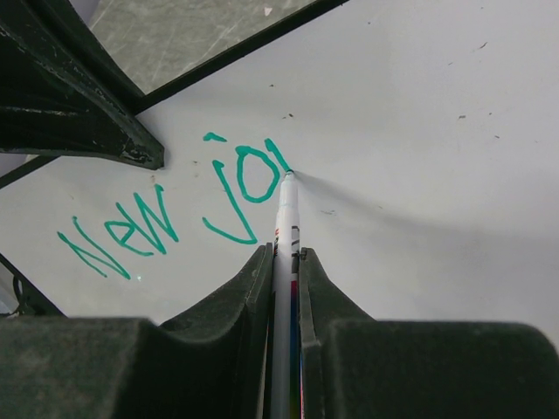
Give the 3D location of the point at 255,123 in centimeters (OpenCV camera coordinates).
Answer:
(-1.1, -3.9, 17.4)

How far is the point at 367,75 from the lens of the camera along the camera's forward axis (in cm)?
15.3

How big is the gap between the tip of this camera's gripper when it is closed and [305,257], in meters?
0.018

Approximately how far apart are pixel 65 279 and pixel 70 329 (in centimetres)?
25.6

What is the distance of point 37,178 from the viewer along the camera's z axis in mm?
217

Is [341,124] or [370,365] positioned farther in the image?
[341,124]

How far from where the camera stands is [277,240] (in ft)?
0.489

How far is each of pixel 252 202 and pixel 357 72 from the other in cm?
8.2

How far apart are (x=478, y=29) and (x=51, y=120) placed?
0.599 ft

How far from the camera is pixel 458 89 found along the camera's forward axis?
0.487 feet

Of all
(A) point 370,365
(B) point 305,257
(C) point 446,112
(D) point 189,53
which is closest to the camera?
(A) point 370,365

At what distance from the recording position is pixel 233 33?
1.548 feet

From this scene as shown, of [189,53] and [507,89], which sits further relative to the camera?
[189,53]

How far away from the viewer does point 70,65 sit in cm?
16.0

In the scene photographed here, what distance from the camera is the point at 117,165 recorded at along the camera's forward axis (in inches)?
7.96

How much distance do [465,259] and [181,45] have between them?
463mm

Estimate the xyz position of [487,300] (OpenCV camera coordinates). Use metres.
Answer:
(0.115, 0.050, 0.201)

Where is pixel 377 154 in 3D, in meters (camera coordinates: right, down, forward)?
(0.045, -0.025, 0.170)

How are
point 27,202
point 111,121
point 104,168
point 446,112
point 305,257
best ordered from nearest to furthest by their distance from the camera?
1. point 305,257
2. point 446,112
3. point 111,121
4. point 104,168
5. point 27,202

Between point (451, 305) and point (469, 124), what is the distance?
0.347 ft

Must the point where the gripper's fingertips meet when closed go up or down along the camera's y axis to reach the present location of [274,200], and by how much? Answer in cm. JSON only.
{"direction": "up", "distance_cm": 2.3}

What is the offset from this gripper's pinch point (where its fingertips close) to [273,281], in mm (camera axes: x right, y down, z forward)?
(-5, 5, -26)

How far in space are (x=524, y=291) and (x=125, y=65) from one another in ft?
1.851

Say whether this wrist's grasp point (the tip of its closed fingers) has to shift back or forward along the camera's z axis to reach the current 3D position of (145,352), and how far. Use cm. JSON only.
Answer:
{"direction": "back", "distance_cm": 11.2}

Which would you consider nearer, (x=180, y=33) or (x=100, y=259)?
(x=100, y=259)

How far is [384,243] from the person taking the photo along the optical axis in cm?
19.4

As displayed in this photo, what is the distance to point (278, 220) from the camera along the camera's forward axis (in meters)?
0.157
